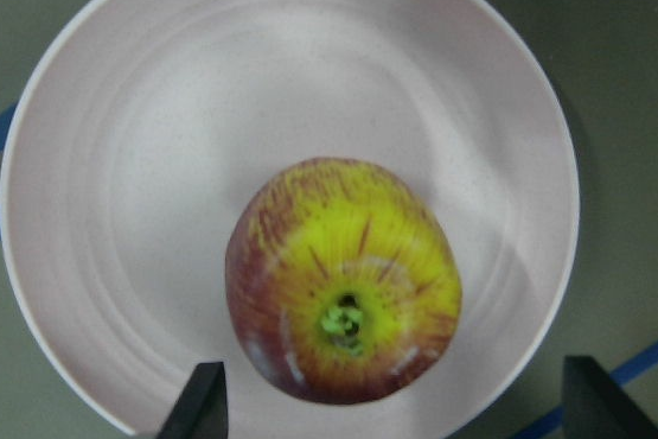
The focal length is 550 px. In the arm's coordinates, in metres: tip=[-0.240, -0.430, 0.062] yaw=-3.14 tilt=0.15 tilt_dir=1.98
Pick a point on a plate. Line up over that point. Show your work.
Plate: pixel (253, 52)
Spot straight below the gripper: (389, 373)
Offset right in the image ≈ -0.041 m
Offset up in the image ≈ 0.090 m
Image right, in the arm's axes = (cos(yaw), sin(yaw)) = (cos(-3.14), sin(-3.14)) = (-1.000, -0.002)
Image up, in the arm's axes = (-sin(yaw), cos(yaw)) = (0.002, -1.000)
Move = offset right × image right + offset up × image up = -0.041 × (-1.000, -0.002) + 0.090 × (0.002, -1.000) = (0.041, -0.090) m
Target = tip + move = (-0.240, -0.430) + (0.041, -0.090) = (-0.199, -0.520) m
Length of the move = √(0.041² + (-0.090)²) = 0.099 m
Lined up before moving (within 0.02 m)? 0.099 ≥ 0.02, so no
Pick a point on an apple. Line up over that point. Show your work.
Apple: pixel (345, 292)
Spot straight below the gripper: (389, 373)
Offset right in the image ≈ -0.012 m
Offset up in the image ≈ 0.026 m
Image right, in the arm's axes = (cos(yaw), sin(yaw)) = (cos(-3.14), sin(-3.14)) = (-1.000, -0.002)
Image up, in the arm's axes = (-sin(yaw), cos(yaw)) = (0.002, -1.000)
Move = offset right × image right + offset up × image up = -0.012 × (-1.000, -0.002) + 0.026 × (0.002, -1.000) = (0.012, -0.026) m
Target = tip + move = (-0.240, -0.430) + (0.012, -0.026) = (-0.228, -0.456) m
Length of the move = √(0.012² + (-0.026)²) = 0.029 m
Lined up before moving (within 0.02 m)? 0.029 ≥ 0.02, so no
